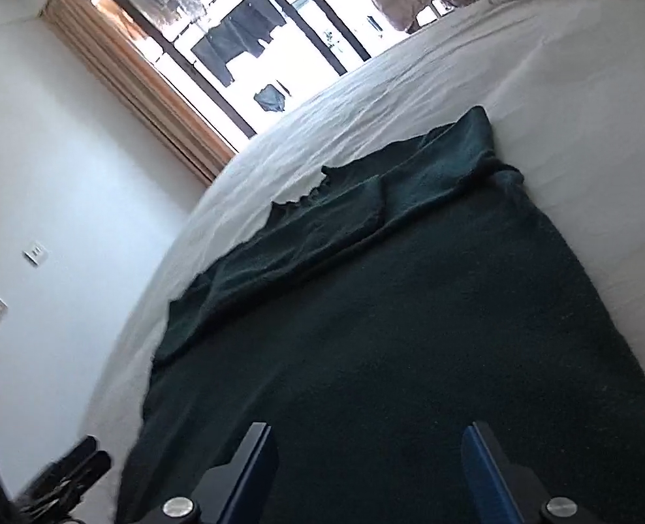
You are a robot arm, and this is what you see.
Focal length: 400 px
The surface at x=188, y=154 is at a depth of 90.1 inches.
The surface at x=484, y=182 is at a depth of 11.2 inches.
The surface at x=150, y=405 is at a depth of 15.1 inches.
